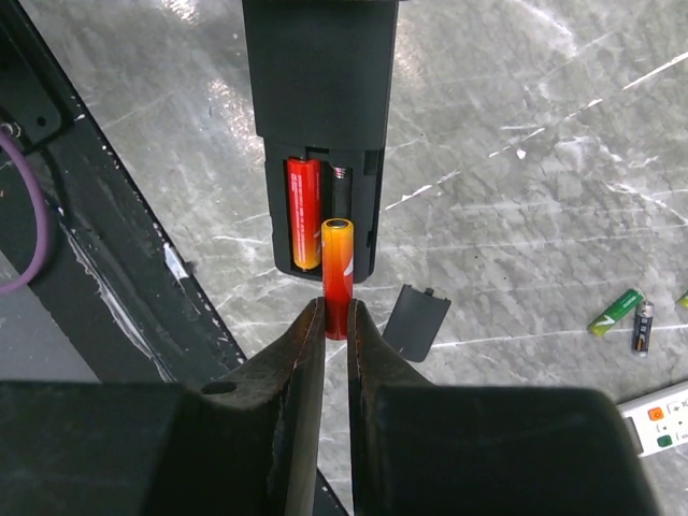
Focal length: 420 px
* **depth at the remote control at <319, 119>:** 11.6 centimeters
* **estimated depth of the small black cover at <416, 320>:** 32.6 centimeters
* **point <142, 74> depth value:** 28.8 centimeters
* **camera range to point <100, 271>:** 32.5 centimeters
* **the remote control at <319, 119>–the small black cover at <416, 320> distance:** 23.4 centimeters
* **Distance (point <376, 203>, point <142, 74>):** 23.9 centimeters
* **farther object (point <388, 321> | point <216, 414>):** point <388, 321>
